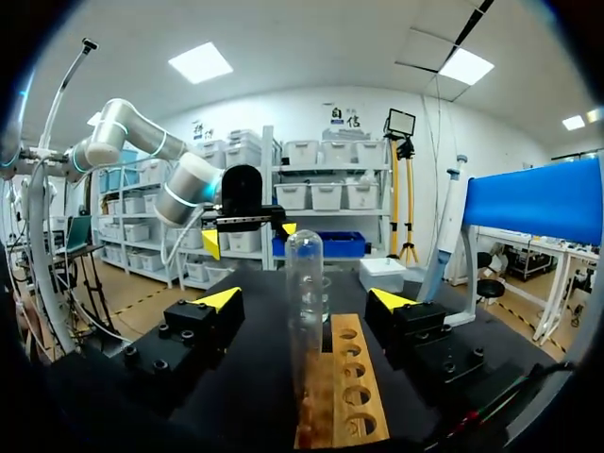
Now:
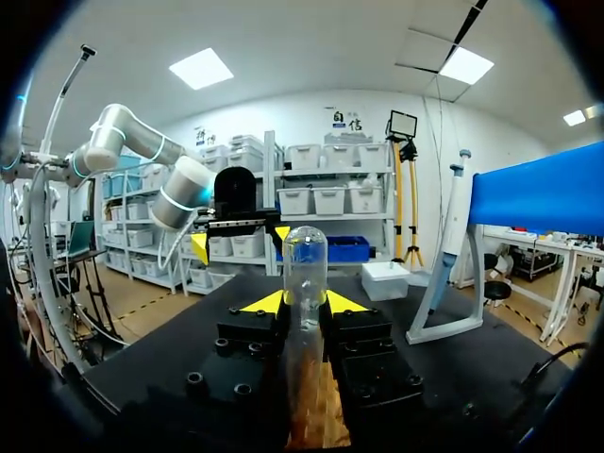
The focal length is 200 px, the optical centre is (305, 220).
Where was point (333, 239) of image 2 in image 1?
[329, 234]
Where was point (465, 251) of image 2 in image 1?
[459, 250]
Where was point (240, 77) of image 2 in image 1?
[239, 72]
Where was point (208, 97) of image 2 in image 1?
[206, 91]
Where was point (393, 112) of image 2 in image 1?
[391, 110]
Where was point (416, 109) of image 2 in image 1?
[415, 108]
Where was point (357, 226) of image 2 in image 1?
[353, 221]
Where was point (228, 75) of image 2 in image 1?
[228, 70]
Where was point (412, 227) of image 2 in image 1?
[408, 224]
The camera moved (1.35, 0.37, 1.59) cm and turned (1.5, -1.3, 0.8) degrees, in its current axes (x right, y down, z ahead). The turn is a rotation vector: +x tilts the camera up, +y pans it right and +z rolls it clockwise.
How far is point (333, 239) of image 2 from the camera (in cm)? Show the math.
Same point in image 1: (329, 234)
Lens distortion: small
Corrected for the turn = (329, 234) rotated by (-1.5, 1.3, -0.8) degrees = (334, 239)
Disparity in x = 334 - 333 = 1 px, too small to triangulate
Depth ~ 216.7 cm
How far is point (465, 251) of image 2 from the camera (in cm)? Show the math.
Same point in image 1: (459, 250)
Lens distortion: too large to triangulate
Depth ~ 199.1 cm
